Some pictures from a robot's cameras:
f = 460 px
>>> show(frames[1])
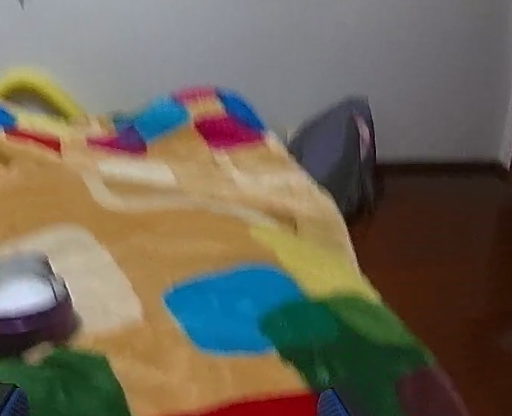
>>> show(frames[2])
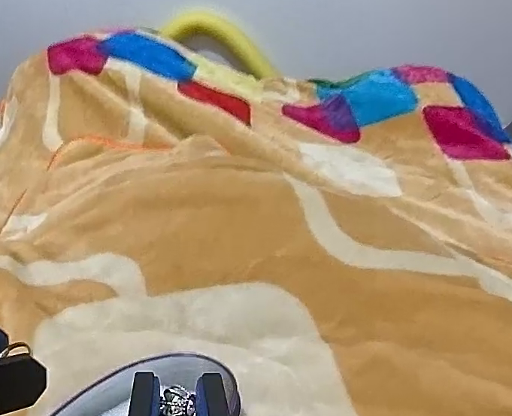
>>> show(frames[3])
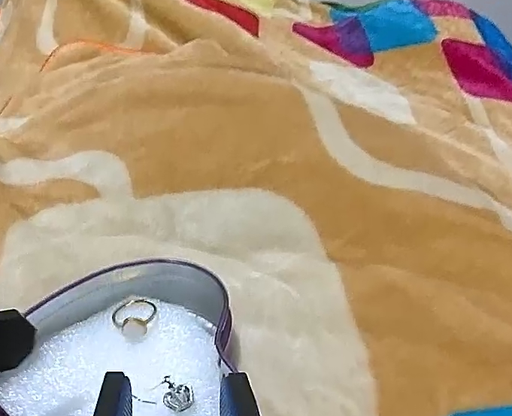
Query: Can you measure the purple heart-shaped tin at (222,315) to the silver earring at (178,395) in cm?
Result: 3.4
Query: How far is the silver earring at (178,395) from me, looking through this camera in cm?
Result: 14.6
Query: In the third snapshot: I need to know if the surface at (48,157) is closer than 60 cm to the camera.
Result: yes
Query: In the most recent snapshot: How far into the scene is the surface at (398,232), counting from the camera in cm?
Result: 23.4
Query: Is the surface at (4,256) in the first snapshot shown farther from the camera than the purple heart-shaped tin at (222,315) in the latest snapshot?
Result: yes
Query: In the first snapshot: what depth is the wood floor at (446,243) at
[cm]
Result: 154.2
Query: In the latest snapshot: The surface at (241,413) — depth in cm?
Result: 9.8
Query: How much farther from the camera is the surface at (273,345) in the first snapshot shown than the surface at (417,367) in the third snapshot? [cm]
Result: 11.9
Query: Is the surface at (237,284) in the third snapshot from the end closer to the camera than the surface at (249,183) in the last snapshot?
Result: no
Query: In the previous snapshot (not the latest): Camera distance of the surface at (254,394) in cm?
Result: 21.7
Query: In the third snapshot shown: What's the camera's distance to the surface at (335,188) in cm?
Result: 24.8
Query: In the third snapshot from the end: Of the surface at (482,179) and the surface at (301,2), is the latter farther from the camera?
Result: no
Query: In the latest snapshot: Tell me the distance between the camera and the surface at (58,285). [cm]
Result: 20.1
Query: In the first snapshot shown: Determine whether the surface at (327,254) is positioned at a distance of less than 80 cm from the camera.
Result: yes
